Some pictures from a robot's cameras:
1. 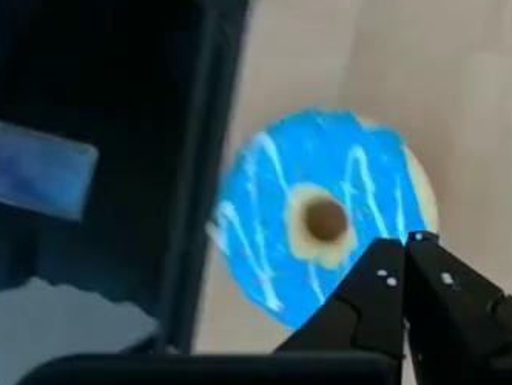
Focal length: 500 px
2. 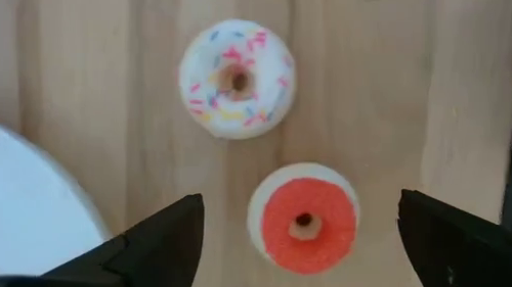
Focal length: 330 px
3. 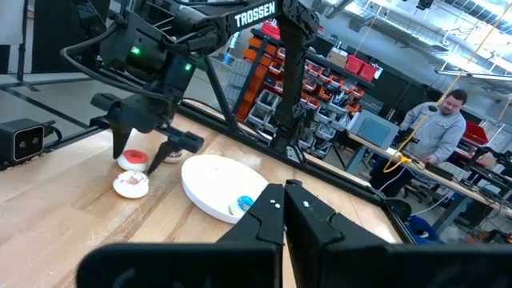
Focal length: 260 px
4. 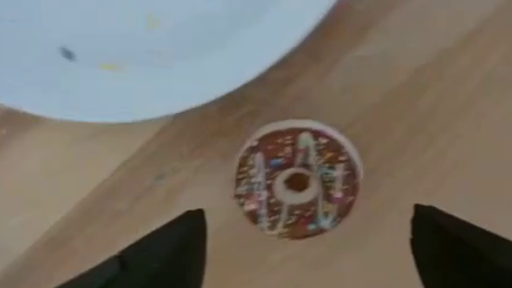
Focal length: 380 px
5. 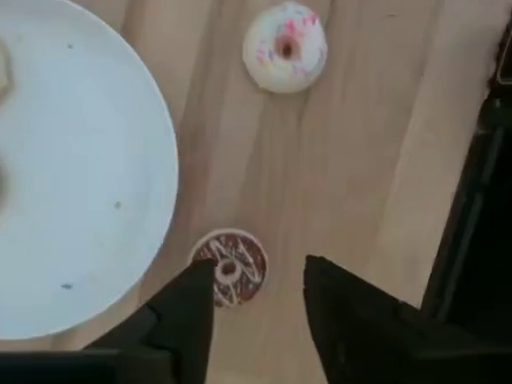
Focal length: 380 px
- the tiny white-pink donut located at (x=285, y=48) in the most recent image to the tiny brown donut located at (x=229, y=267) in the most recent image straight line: 13.4cm
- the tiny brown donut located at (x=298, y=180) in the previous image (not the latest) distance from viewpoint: 14.7cm
